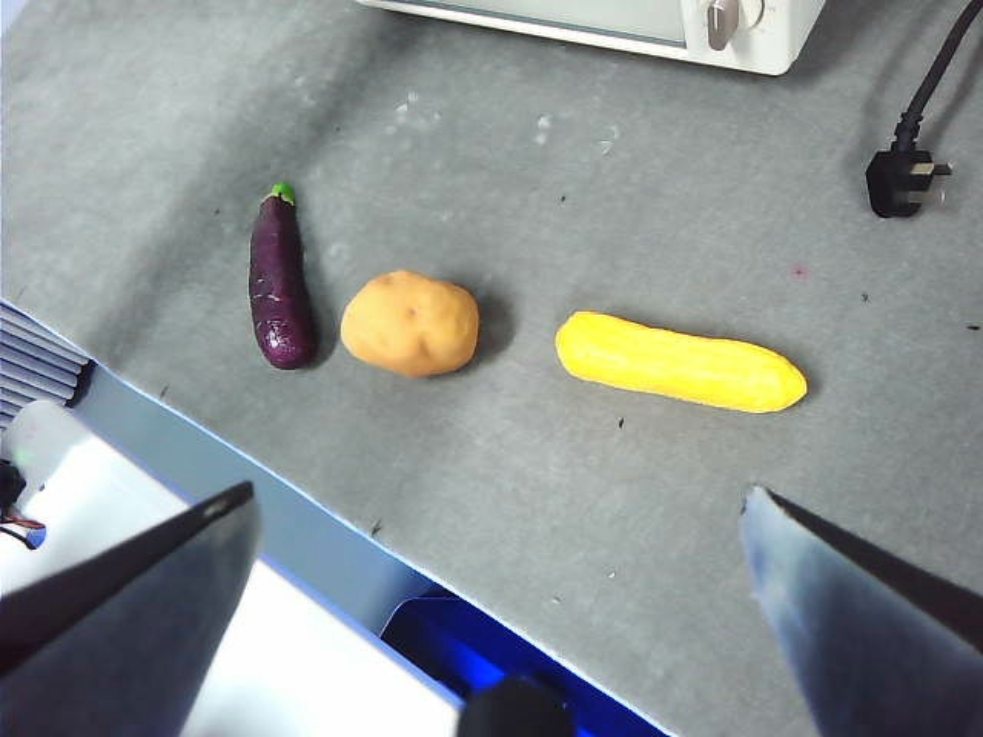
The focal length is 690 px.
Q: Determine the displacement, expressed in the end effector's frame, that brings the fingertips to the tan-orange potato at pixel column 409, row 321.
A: 2.2 inches to the left / 2.0 inches down / 10.7 inches forward
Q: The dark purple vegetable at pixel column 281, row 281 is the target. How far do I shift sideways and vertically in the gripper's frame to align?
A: 6.0 inches to the left / 1.8 inches down
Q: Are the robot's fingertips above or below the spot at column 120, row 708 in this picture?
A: above
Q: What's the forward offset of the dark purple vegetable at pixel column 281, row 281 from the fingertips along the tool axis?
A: 13.9 inches
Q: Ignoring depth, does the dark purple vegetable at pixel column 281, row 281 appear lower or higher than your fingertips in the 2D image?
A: higher
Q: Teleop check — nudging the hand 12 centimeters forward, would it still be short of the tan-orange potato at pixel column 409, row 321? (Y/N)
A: Y
